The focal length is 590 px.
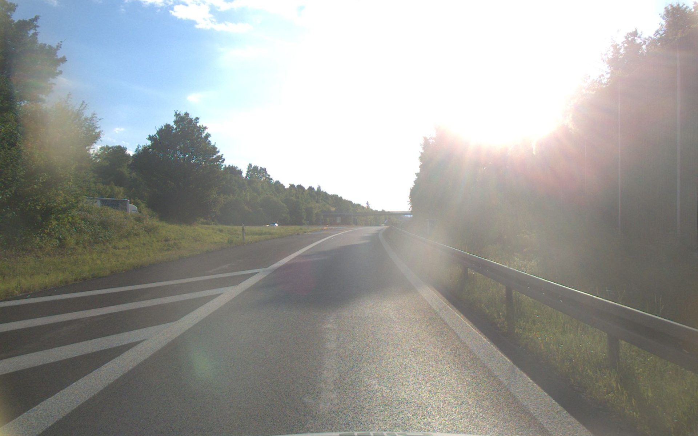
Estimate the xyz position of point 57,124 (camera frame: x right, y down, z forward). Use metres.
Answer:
(-12.01, -3.47, 23.75)

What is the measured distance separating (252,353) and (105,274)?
9.34 meters

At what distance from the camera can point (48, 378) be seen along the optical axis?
5.29 metres

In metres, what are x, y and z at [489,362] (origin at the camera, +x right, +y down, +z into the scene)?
(1.43, 1.49, 6.23)

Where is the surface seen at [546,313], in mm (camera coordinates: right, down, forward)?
(2951, 1449, 9016)

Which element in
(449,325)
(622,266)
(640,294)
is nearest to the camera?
(449,325)

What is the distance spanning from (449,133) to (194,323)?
2047 inches

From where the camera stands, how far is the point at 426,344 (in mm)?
6921

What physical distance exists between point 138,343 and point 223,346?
96cm

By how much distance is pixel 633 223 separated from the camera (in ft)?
49.1

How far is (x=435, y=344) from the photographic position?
23.2 feet

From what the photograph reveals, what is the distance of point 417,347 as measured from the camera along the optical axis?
685cm

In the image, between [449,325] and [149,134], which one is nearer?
[449,325]

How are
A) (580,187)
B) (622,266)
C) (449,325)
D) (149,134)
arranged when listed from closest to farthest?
(449,325), (622,266), (580,187), (149,134)

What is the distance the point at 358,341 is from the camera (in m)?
7.07

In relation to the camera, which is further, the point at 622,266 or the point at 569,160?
the point at 569,160

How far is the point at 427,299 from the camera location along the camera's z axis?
35.2ft

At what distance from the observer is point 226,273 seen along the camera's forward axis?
1509 centimetres

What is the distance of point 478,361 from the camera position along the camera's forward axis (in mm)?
6350

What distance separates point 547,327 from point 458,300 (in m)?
3.09

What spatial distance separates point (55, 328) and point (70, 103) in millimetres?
20046

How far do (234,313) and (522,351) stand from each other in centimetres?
429

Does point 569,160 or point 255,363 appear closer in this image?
point 255,363
